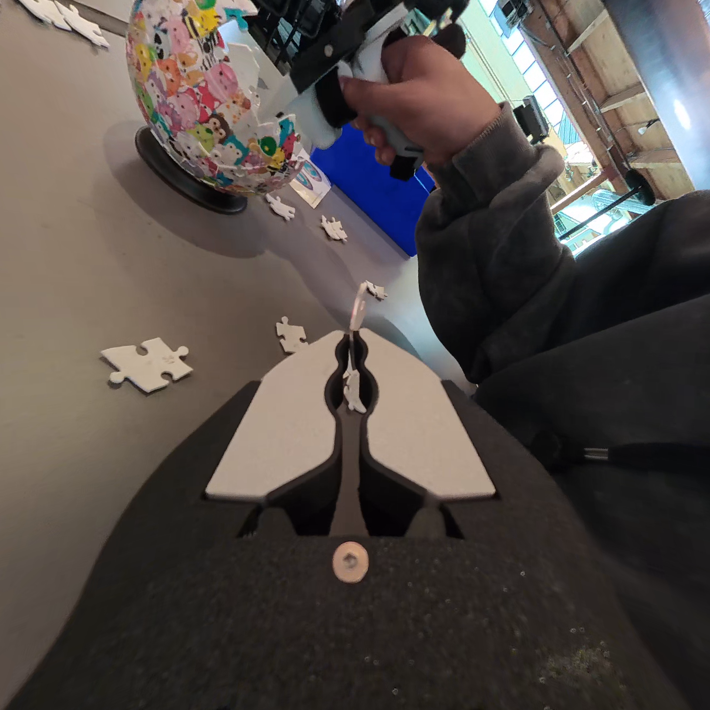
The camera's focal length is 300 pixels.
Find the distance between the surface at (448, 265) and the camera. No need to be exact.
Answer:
Looks like 32 cm.
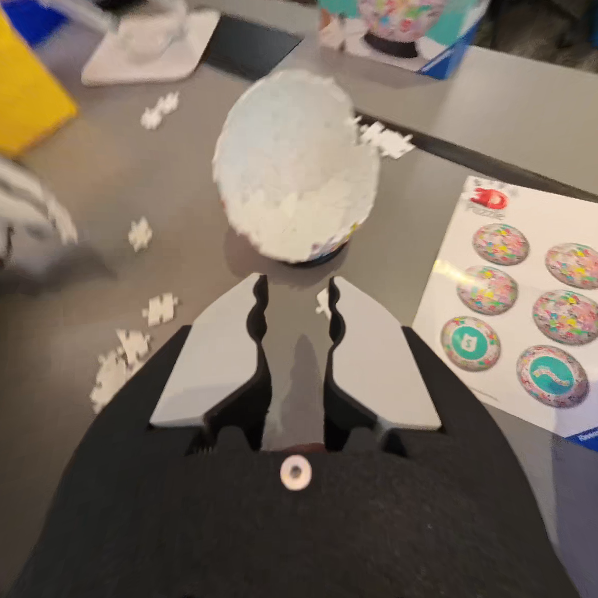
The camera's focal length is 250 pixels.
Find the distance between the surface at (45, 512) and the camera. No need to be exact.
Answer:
Looks like 22 cm.
